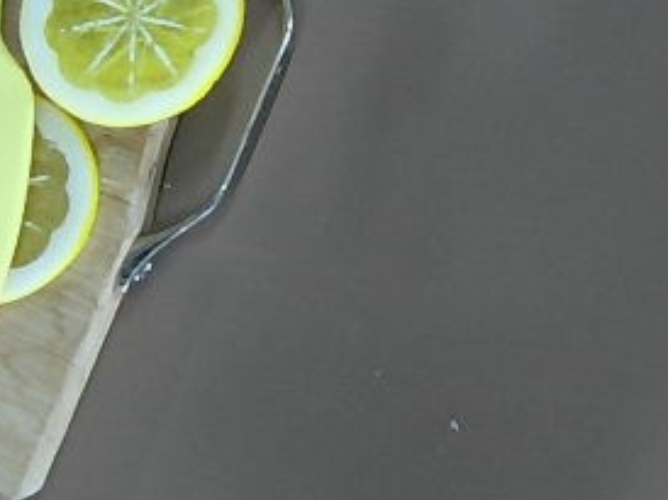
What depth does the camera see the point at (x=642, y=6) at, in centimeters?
28.7
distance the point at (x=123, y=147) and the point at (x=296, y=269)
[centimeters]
5.6
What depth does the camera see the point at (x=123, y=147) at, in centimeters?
29.8
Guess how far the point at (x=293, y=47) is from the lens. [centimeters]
30.5
